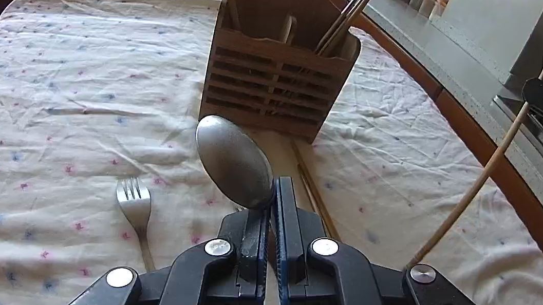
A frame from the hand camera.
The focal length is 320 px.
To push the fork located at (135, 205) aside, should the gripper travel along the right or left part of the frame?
left

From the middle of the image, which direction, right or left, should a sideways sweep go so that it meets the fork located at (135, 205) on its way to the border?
left

